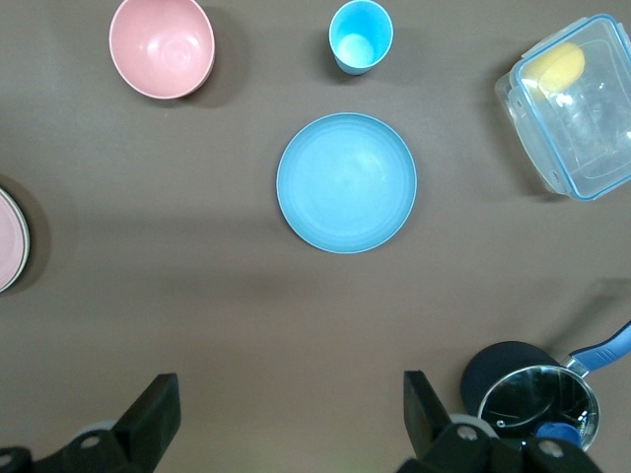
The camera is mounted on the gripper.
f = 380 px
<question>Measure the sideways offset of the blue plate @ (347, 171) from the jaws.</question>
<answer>Right by 58 mm</answer>
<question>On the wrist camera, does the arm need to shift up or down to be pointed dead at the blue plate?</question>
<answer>Up</answer>
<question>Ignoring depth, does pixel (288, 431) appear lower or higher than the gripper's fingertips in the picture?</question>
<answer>Lower</answer>
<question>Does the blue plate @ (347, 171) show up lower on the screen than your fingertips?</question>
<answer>No</answer>
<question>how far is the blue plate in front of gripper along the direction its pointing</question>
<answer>406 mm</answer>
